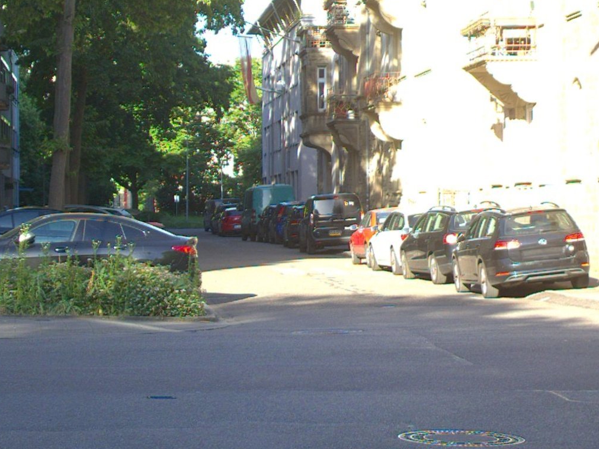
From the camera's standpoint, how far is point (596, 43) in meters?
41.6

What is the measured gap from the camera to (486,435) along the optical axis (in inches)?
500

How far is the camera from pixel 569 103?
43.7 m

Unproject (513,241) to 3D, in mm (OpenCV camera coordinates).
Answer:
(3464, 281, 32714)

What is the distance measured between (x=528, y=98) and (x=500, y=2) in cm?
604

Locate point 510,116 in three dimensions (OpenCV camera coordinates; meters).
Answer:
(5.31, -2.69, 50.94)

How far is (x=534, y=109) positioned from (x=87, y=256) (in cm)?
2157

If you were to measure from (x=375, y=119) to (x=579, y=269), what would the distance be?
4373 centimetres

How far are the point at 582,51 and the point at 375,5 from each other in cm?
3346

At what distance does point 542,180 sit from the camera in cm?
4558

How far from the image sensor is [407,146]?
2657 inches

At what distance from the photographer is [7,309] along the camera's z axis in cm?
2680

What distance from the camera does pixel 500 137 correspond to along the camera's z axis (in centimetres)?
5253

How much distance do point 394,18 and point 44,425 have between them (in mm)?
54764

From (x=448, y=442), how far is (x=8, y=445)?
264 centimetres

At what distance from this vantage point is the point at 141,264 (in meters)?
27.7

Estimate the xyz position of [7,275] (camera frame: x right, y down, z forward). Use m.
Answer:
(-3.91, 0.69, 27.27)

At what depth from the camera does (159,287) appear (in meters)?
26.9
